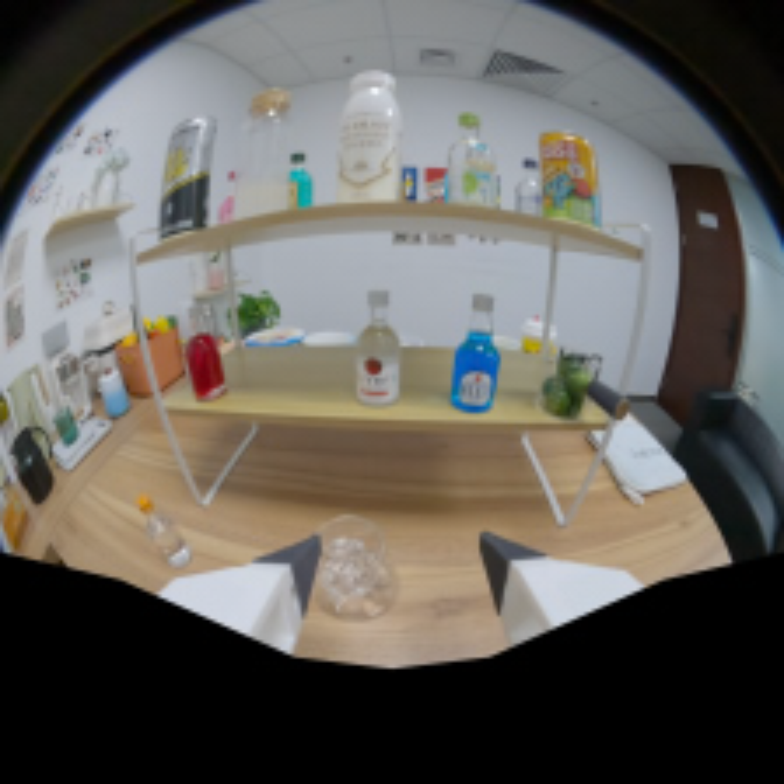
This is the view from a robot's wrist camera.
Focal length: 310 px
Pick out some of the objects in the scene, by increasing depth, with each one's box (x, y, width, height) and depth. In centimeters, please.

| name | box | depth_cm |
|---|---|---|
| clear liquor bottle | [448, 112, 49, 94] | 17.5 |
| clear glass with ice | [315, 514, 81, 106] | 21.9 |
| blue liquor bottle | [452, 294, 48, 119] | 24.3 |
| clear liquor bottle | [357, 290, 42, 116] | 24.7 |
| clear liquor bottle | [514, 158, 28, 59] | 25.8 |
| red liquid bottle | [186, 304, 42, 98] | 27.2 |
| two-tier wooden shelf | [130, 203, 521, 301] | 31.1 |
| white cloth | [588, 416, 98, 88] | 39.0 |

